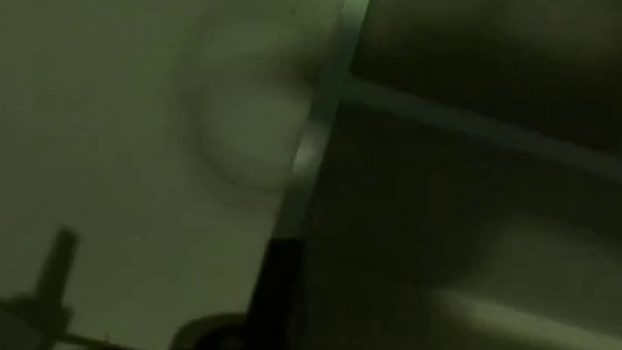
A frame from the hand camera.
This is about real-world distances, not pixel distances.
* **distance between the spot at pixel column 223, row 28 and the spot at pixel column 283, row 212:** 44.2 centimetres
* **the spot at pixel column 53, row 120 depth value:** 75.7 centimetres
* **direct distance the spot at pixel column 341, row 69–the spot at pixel column 53, row 120:** 45.6 centimetres
* **the spot at pixel column 283, row 212 depth value:** 36.7 centimetres
* **depth order the spot at pixel column 223, row 28 vs the spot at pixel column 341, row 69 - farther:** the spot at pixel column 223, row 28
* **the spot at pixel column 168, row 295 camera depth:** 73.1 centimetres
* **sensor-to-spot at pixel column 435, row 108 distance:** 38.8 centimetres
* **sensor-to-spot at pixel column 613, row 62 distance:** 61.1 centimetres
